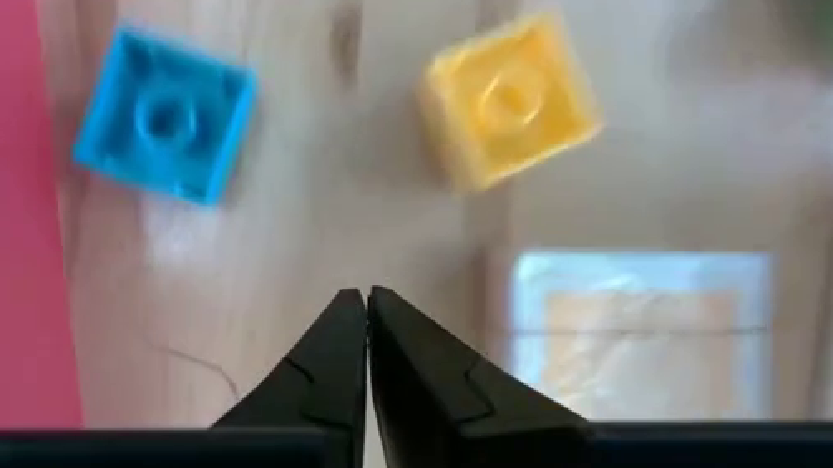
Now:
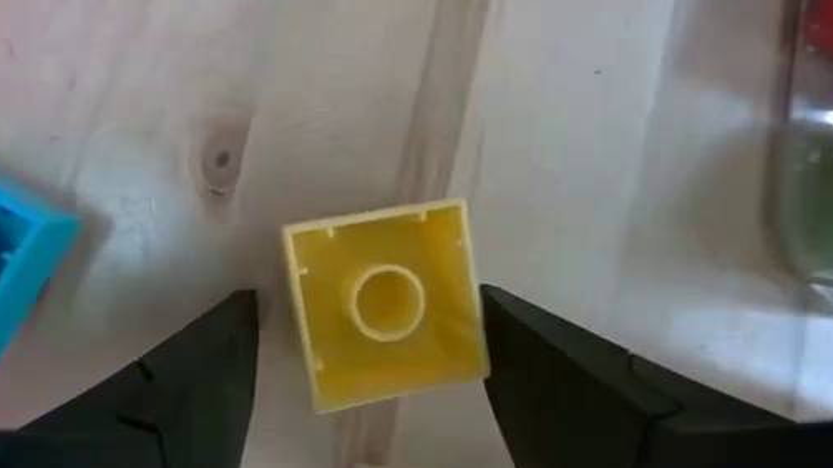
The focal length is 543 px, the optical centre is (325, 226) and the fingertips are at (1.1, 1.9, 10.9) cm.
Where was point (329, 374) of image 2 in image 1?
[485, 155]
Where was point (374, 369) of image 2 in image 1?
[506, 155]
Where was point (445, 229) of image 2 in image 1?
[543, 36]
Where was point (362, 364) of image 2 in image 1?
[496, 154]
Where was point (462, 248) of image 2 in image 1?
[559, 45]
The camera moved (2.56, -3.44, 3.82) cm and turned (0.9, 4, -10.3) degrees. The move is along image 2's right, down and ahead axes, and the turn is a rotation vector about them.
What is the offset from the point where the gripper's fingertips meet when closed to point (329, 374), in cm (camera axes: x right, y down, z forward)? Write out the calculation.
Match in image 1: (485, 155)
Lens distortion: small
With the camera's turn undone = (485, 155) rotated by (-0.9, -4, 10.3) degrees = (454, 191)
Shift in y = 191 - 374 = -183 px
Pixels from centre = 191 - 226 = -35 px
Depth = (focal length * move down - pixels from centre * move ahead) / shift = (543 * (-3.44) - (-35) * 3.82) / (-183) = (-1867.92 - (-133.7)) / (-183) = -1734.22 / (-183) = 9.5 cm
Right of the camera = (x - centre x) * depth / focal length = (329 - 325) * 9.5 / 543 = 0.1 cm
Down from the camera = (y - centre y) * depth / focal length = (374 - 226) * 9.5 / 543 = 2.6 cm
Offset = (right, down, depth) - fingertips = (0.1, 2.6, 9.5) - (1.1, 1.9, 10.9) = (-1.0, 0.7, -1.4) cm
Would closing now pinch that exact spot? yes
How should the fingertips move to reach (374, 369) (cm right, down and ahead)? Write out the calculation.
Match in image 1: (506, 155)
Lens distortion: small
With the camera's turn undone = (506, 155) rotated by (-0.9, -4, 10.3) degrees = (473, 194)
Shift in y = 194 - 369 = -175 px
Pixels from centre = 194 - 226 = -32 px
Depth = (focal length * move down - pixels from centre * move ahead) / shift = (543 * (-3.44) - (-32) * 3.82) / (-175) = (-1867.92 - (-122.24)) / (-175) = -1745.68 / (-175) = 10.0 cm
Right of the camera = (x - centre x) * depth / focal length = (374 - 325) * 10.0 / 543 = 0.9 cm
Down from the camera = (y - centre y) * depth / focal length = (369 - 226) * 10.0 / 543 = 2.6 cm
Offset = (right, down, depth) - fingertips = (0.9, 2.6, 10.0) - (1.1, 1.9, 10.9) = (-0.2, 0.7, -0.9) cm
Would closing now pinch that exact spot? yes
